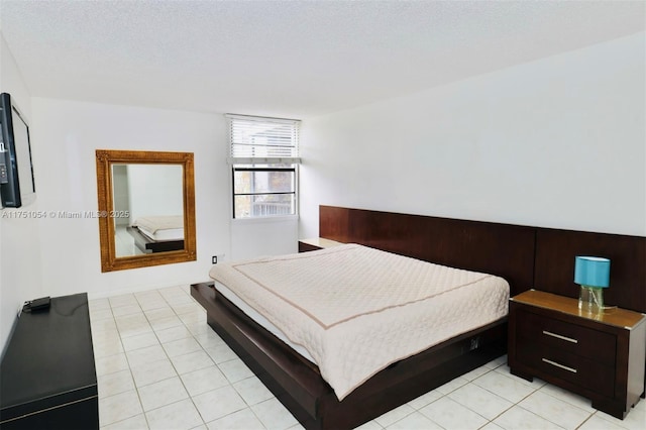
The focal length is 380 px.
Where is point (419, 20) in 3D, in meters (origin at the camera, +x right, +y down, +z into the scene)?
(0.58, -1.18, 2.29)

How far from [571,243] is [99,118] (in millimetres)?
5175

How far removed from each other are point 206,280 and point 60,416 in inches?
158

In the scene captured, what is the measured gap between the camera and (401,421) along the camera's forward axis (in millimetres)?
2375

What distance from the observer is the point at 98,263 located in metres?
4.75

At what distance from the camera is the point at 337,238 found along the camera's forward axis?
5504 mm

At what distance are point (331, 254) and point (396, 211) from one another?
956mm

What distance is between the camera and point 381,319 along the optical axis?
2.37 metres

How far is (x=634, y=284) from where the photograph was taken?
261 cm

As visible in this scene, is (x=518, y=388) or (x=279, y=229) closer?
(x=518, y=388)

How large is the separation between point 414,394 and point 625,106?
2498 mm

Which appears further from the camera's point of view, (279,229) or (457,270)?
(279,229)

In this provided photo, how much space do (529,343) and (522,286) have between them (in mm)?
595

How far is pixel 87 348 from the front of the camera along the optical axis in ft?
6.61

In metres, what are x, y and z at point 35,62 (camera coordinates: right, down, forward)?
(-2.29, -1.22, 3.00)

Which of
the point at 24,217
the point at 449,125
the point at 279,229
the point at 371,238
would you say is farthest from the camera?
the point at 279,229

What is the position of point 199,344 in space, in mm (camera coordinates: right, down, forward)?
(-1132, 1187, 3447)

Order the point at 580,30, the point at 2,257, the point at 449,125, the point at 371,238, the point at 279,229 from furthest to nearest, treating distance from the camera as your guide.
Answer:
1. the point at 279,229
2. the point at 371,238
3. the point at 449,125
4. the point at 580,30
5. the point at 2,257

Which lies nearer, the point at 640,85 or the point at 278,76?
the point at 640,85

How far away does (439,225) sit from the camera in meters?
3.95

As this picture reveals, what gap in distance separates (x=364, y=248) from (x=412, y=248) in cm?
62

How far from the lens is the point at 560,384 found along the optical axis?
2.63m

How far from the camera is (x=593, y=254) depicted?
2.79 m
